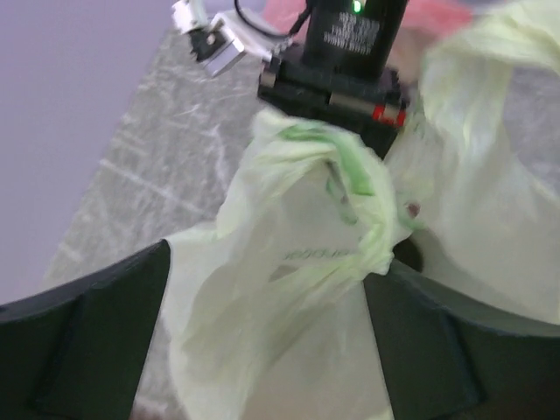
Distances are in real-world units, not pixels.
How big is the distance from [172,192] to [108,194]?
117mm

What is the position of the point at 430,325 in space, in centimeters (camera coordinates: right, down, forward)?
(3.7, 2.7, 8.2)

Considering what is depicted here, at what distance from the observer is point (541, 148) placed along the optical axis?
16.17 inches

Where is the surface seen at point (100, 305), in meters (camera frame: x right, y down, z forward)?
(-0.049, 0.026, 0.093)

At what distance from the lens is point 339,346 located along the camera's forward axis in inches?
14.34

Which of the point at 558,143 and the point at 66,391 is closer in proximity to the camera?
the point at 66,391

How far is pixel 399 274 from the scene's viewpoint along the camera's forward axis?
0.108 meters

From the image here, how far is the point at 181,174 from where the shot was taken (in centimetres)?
52.5

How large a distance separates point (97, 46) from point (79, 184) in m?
0.223

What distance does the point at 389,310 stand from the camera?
0.112 meters

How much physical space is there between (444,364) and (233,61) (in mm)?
231

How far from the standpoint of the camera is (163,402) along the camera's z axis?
15.68 inches

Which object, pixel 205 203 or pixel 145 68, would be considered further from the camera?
pixel 145 68

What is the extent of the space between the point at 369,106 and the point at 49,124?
481 millimetres

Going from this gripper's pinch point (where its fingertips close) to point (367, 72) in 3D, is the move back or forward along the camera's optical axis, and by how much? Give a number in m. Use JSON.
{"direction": "forward", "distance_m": 0.067}

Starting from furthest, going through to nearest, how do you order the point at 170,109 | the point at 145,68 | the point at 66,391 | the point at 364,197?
the point at 145,68 → the point at 170,109 → the point at 364,197 → the point at 66,391

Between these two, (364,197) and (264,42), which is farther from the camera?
(264,42)

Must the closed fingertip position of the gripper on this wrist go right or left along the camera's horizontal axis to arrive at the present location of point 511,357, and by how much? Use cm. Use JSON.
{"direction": "right", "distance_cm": 4.3}

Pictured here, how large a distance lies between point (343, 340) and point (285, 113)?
249 millimetres

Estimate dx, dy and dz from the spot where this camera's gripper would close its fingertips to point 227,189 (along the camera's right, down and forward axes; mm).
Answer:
(-69, -51, 345)

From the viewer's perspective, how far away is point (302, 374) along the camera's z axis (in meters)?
0.361

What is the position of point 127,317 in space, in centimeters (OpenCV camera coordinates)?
(-4.9, 3.4, 10.9)

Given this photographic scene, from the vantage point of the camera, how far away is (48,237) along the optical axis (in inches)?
20.21

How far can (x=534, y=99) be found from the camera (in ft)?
1.437

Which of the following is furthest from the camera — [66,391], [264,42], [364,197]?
[264,42]

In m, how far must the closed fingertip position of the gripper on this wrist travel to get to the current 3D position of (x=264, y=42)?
0.160

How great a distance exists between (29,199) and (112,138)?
0.170 m
